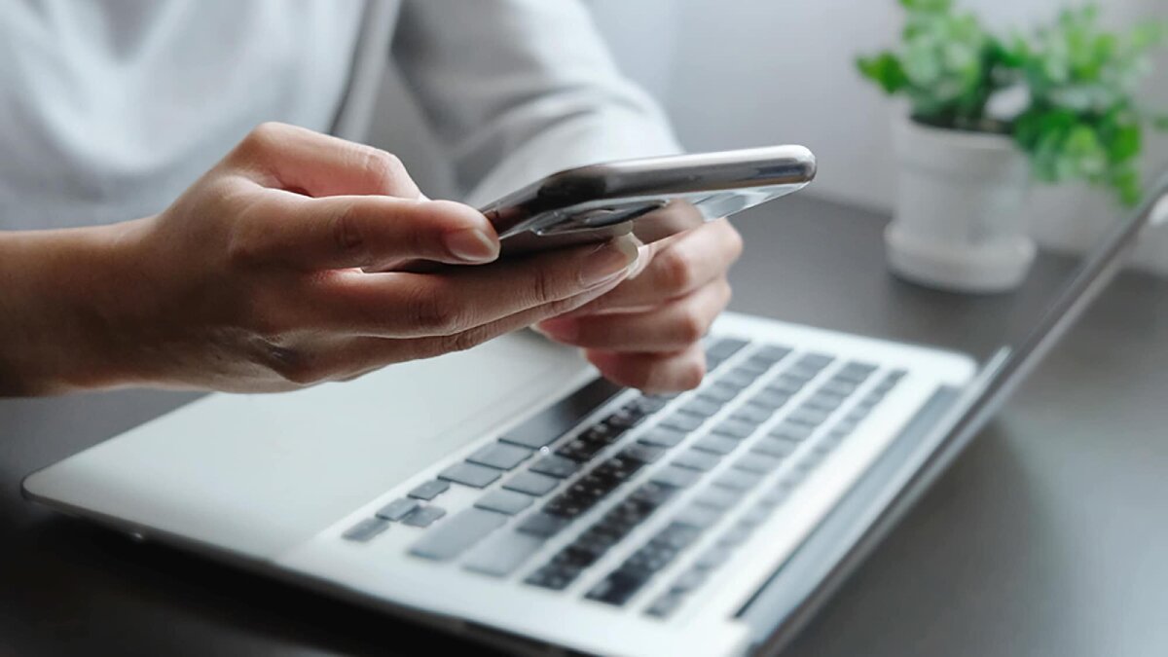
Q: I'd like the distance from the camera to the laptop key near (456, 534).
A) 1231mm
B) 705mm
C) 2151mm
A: B
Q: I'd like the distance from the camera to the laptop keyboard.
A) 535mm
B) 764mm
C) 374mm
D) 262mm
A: B
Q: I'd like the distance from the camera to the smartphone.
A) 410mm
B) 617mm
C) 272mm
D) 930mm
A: B
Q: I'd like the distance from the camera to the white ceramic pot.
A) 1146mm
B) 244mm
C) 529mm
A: A
